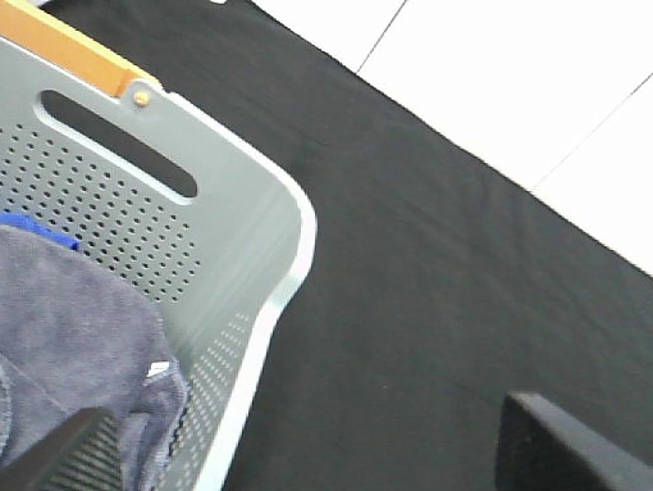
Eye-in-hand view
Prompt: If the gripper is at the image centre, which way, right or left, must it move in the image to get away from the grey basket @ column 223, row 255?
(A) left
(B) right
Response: B

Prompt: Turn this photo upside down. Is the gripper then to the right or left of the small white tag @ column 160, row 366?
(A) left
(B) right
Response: A

